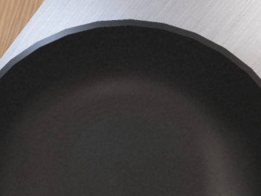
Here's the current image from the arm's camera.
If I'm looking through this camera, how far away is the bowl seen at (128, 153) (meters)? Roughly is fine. 0.23 m.
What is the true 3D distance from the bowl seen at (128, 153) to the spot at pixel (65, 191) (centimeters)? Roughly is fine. 5 cm.
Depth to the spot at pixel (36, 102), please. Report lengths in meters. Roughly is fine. 0.21 m.
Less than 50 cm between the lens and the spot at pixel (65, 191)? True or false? True.
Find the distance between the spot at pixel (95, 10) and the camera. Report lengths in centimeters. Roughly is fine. 23 cm.
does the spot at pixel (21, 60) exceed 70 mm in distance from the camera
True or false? True.
